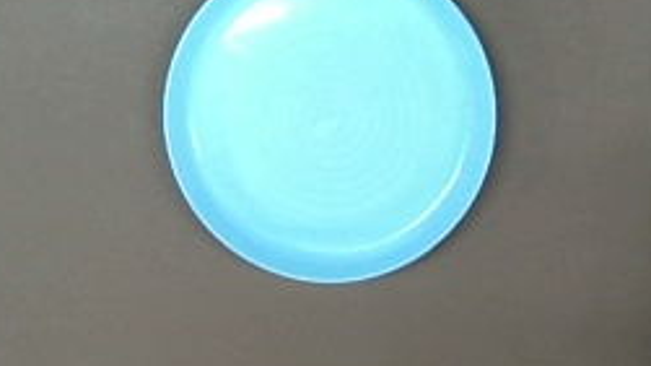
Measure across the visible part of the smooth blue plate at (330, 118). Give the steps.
Actual size ≈ 18.6 cm
Edges: (164, 115), (496, 115)
Size in the image = 496 - 164 = 332 px
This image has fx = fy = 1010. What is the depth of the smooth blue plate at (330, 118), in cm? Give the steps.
Depth = focal length × actual size / size in the image = 1010 × 18.6 / 332 = 56.6 cm
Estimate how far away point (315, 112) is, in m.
0.57
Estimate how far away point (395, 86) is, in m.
0.56
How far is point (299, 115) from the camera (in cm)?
57.2
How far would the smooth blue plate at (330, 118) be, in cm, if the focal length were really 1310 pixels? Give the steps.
Depth = focal length × actual size / size in the image = 1310 × 18.6 / 332 = 73.4 cm
